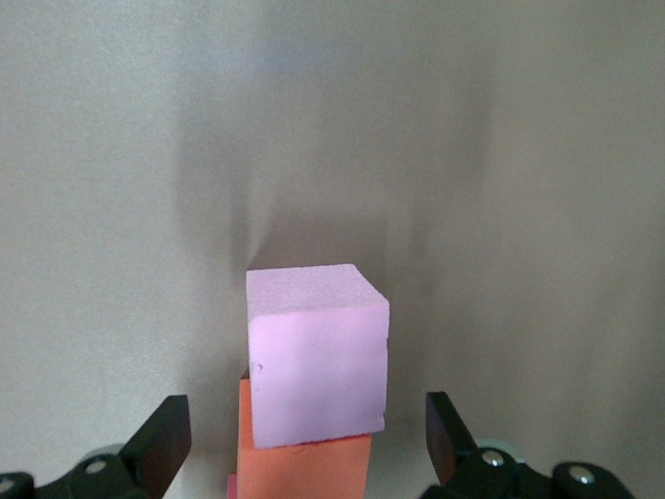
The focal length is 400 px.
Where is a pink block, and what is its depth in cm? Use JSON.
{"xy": [317, 319], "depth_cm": 15.8}
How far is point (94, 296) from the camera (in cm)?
19.4
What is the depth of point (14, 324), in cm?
18.9
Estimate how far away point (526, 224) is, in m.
0.235
